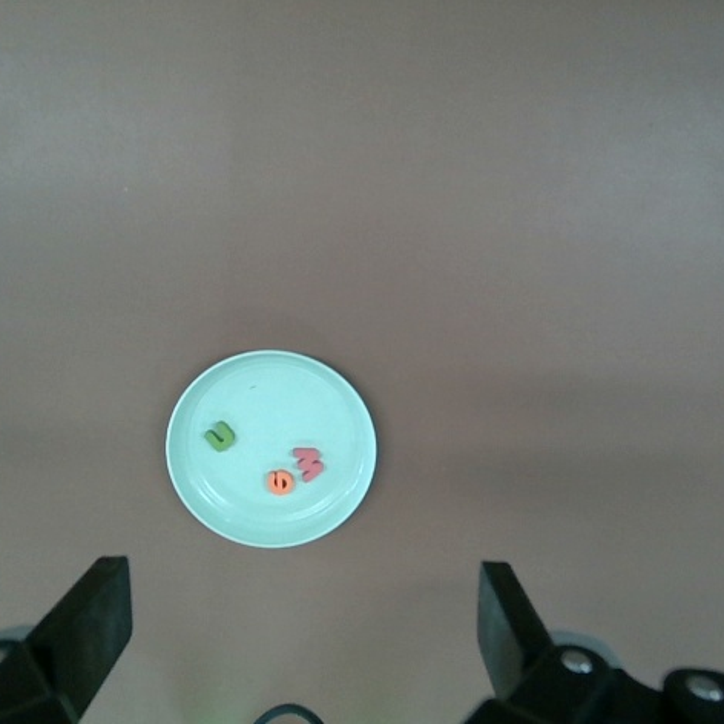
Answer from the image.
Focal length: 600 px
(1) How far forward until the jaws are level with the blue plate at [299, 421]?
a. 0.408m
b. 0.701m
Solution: a
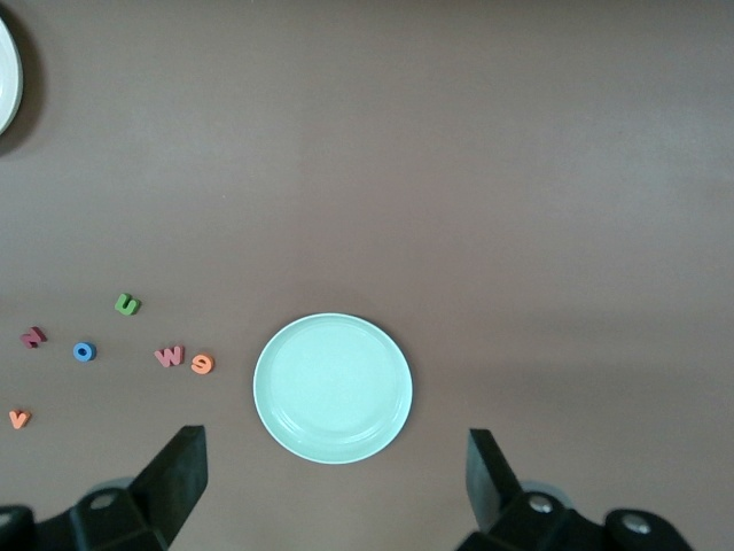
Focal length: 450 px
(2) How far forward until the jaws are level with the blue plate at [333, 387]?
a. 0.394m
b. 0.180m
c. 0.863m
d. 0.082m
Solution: a
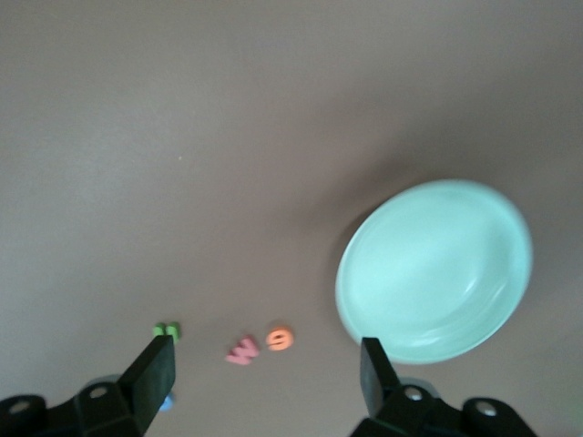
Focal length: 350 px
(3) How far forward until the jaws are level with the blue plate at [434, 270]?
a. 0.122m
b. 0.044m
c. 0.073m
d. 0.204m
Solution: d
